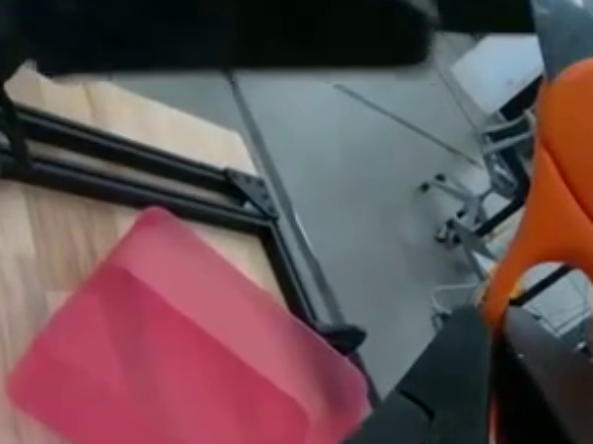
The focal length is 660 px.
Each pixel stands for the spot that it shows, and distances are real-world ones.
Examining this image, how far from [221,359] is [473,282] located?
3.261 metres

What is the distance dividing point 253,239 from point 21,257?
0.273 meters

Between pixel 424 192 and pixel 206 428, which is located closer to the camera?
pixel 206 428

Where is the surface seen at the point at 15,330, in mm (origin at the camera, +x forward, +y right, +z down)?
(498, -188, 75)

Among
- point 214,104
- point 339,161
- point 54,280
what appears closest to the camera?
point 54,280

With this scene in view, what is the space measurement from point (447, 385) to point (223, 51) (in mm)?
80

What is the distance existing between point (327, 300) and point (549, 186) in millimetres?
2457

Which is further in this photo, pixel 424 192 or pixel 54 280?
pixel 424 192

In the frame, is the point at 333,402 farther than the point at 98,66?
Yes

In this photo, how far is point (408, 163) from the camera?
13.741 ft

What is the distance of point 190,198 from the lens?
71.5 centimetres

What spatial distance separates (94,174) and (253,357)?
0.218 m

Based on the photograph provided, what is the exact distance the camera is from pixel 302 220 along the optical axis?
9.175ft

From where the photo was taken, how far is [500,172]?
3.900m

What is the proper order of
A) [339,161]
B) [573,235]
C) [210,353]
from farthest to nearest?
1. [339,161]
2. [210,353]
3. [573,235]

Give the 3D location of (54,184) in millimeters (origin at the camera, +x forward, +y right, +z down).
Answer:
(609, -199, -32)

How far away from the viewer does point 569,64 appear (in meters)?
0.098

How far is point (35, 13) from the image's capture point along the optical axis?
133mm

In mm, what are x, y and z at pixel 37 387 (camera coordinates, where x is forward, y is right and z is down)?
(457, -160, 105)

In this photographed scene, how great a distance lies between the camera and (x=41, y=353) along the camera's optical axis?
0.451 m

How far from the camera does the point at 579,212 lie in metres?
0.097

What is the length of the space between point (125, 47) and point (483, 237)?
3.809 meters

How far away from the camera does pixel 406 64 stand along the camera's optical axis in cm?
10.9
